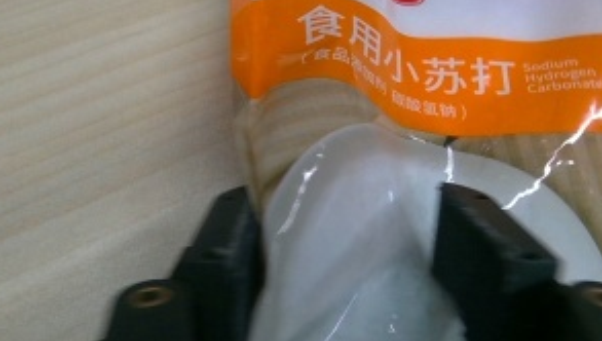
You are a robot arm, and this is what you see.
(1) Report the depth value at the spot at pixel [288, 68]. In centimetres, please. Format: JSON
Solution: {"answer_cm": 10.8}
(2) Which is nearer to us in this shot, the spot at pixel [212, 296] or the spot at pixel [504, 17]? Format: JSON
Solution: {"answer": "spot at pixel [212, 296]"}
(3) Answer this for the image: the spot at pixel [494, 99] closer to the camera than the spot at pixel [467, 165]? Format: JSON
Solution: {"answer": false}
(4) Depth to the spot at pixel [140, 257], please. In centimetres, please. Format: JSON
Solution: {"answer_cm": 11.5}
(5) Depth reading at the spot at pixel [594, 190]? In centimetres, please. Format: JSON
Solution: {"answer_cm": 10.2}
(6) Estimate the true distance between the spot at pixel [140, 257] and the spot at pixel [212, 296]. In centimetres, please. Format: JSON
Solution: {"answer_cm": 5.4}
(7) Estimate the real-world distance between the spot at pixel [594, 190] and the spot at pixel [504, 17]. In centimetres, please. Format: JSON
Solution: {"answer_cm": 7.2}
